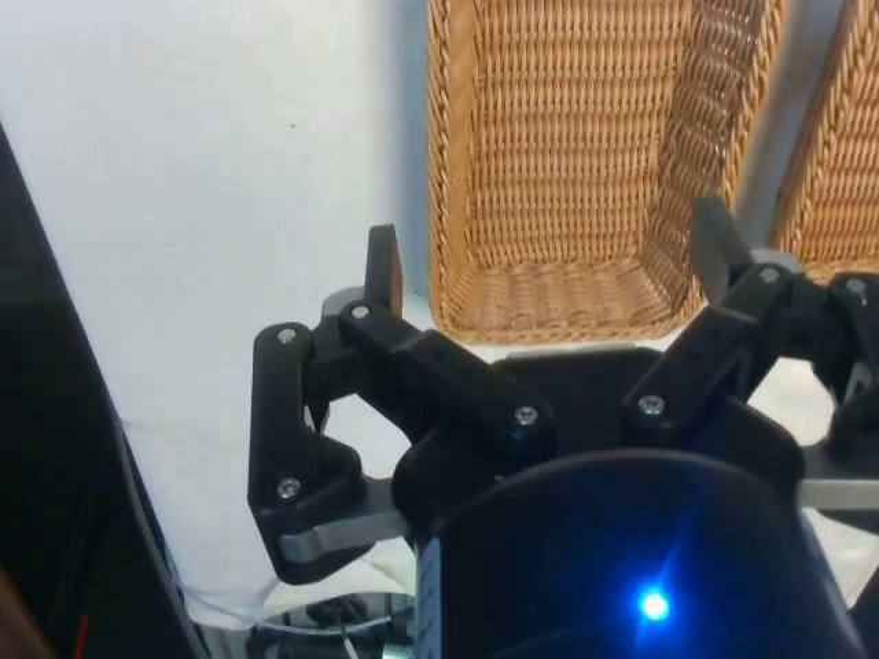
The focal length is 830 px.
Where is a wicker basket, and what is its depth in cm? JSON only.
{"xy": [584, 117], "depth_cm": 55.1}
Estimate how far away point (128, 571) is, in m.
1.213
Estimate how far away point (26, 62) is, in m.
0.512
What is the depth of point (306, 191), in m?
0.587
